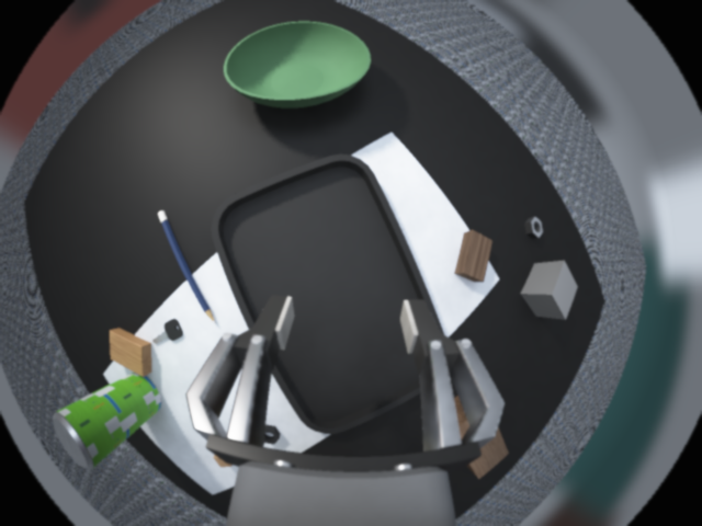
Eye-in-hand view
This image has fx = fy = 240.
Could you estimate how far the tray at x=332, y=285 is from the camera? Give it in metres. Leave out the unit.
=> 0.215
Determine whether the key at x=170, y=331 is positioned at a distance of less than 0.31 m from the camera.
=> Yes.
In terms of distance from the camera, by what margin does the bowl at x=296, y=64 exceed the nut at x=271, y=438? Give it in metres. Leave out the unit.
=> 0.037
camera to the pencil at x=184, y=266 distance pls
Give it in metres. Leave out the unit.
=> 0.189
Does the spot at pixel x=551, y=429 lie farther from the camera than the spot at pixel x=258, y=87?
=> Yes.
